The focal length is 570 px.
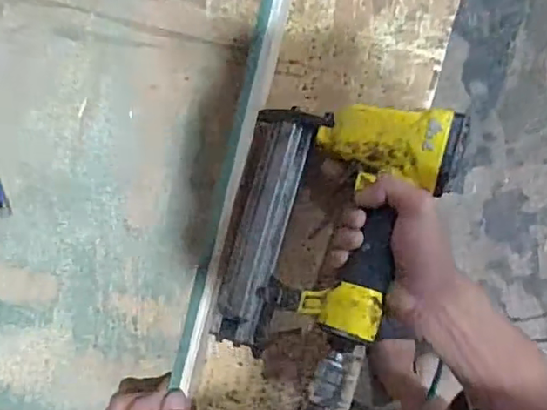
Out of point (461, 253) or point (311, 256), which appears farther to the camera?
point (461, 253)

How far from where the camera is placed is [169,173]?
54.7 cm

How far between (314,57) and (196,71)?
112mm

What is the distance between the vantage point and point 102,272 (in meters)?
0.549

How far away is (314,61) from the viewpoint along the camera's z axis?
531 mm

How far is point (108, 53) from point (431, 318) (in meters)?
0.381

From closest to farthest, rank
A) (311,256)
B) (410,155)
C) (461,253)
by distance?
(410,155)
(311,256)
(461,253)

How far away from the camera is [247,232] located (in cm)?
48.8

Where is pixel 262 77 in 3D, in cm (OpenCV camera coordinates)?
(-0.9, -11.2, 51.6)

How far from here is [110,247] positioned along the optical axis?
1.803 ft

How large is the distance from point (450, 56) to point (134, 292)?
1.028m

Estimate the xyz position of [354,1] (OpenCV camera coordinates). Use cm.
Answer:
(7.5, -18.4, 52.9)

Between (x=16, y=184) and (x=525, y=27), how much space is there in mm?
1182

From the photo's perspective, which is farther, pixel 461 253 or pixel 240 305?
pixel 461 253

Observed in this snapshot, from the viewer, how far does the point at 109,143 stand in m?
0.551

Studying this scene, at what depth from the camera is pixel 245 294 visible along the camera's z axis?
46.7 cm

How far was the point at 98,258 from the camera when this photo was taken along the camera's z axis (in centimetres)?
55.0

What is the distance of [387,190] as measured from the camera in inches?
17.22

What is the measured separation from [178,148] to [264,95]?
0.096 m

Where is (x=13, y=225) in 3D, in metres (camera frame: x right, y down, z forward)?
(-0.252, 0.022, 0.557)

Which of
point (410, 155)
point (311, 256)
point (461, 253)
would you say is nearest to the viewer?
point (410, 155)

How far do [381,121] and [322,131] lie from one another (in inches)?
1.97
